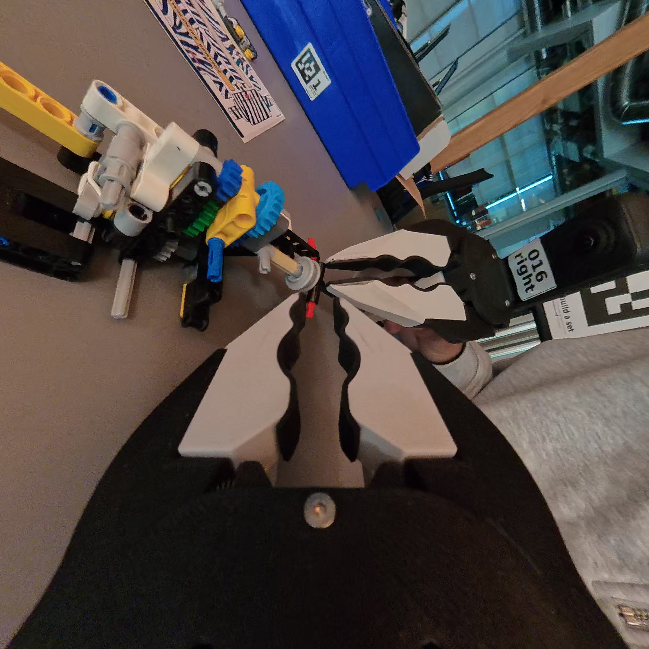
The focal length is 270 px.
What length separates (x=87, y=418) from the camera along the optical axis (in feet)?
0.279

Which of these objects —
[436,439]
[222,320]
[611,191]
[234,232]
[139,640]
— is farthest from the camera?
[611,191]

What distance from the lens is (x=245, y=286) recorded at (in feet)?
0.526

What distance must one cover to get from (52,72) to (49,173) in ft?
0.160

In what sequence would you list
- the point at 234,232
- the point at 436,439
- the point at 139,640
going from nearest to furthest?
the point at 139,640, the point at 436,439, the point at 234,232

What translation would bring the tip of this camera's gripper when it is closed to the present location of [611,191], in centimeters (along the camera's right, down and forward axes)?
(365.6, -168.1, 331.0)

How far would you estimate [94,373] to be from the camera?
9.0cm

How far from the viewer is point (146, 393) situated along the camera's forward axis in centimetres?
10.1

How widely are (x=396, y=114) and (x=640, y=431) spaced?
0.380 m

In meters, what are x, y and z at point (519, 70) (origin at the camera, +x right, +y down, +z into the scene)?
(3.305, -4.310, 4.626)

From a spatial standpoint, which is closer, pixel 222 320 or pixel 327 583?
pixel 327 583

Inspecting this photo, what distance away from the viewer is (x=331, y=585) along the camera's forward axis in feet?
0.136

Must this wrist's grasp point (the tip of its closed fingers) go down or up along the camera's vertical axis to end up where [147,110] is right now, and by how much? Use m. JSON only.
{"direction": "up", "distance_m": 0.097}

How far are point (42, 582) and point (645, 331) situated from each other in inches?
18.21

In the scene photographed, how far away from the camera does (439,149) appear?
38.8 cm

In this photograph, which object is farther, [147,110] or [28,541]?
[147,110]

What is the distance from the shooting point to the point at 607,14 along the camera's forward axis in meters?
2.595

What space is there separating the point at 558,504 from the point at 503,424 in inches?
2.81

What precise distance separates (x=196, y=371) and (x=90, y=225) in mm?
61

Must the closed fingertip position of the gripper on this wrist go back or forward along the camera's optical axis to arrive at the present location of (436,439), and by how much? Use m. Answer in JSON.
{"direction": "back", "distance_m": 0.086}

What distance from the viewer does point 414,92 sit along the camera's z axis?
1.098 ft

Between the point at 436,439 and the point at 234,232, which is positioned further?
the point at 234,232

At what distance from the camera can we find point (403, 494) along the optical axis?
0.052 metres

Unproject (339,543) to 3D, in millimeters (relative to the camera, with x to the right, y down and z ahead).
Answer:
(3, 37, 46)

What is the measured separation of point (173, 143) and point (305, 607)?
0.360ft

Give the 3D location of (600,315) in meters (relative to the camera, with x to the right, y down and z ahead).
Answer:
(0.613, -0.019, 0.605)

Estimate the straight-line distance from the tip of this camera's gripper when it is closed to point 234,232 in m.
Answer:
0.064
